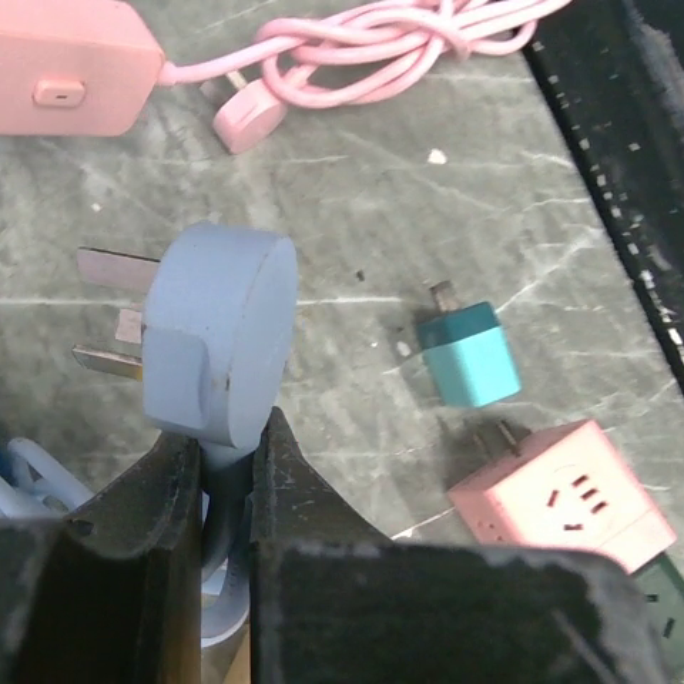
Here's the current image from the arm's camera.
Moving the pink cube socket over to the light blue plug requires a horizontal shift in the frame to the left.
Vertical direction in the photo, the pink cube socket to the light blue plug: up.
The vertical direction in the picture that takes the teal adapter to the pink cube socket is down.
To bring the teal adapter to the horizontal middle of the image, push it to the left.
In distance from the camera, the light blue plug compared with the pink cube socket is closer.
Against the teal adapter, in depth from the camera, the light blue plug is closer.
